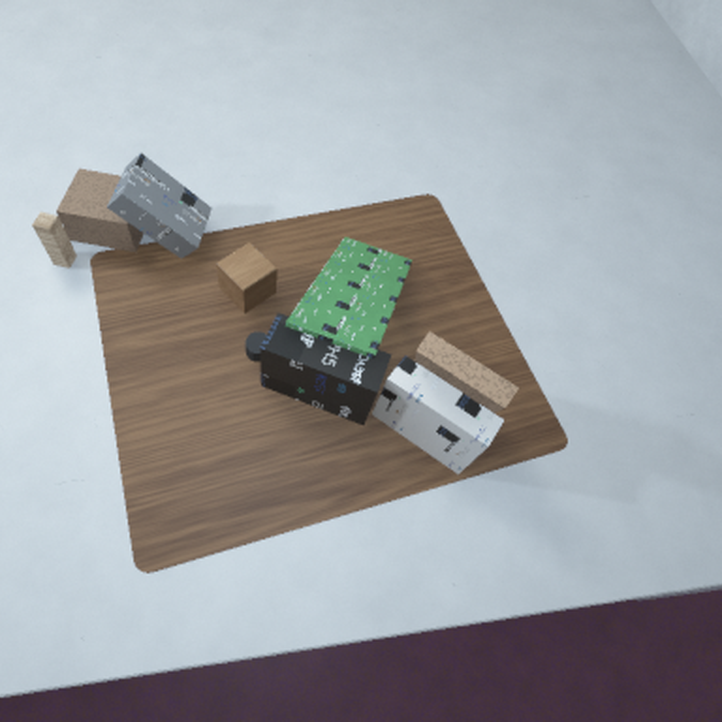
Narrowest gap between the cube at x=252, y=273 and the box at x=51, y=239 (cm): 19.3
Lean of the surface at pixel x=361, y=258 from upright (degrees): 66
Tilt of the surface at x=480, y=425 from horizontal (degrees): 1
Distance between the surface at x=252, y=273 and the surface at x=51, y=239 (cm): 24.6
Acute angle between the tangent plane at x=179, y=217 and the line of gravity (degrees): 48
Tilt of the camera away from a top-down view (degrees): 30
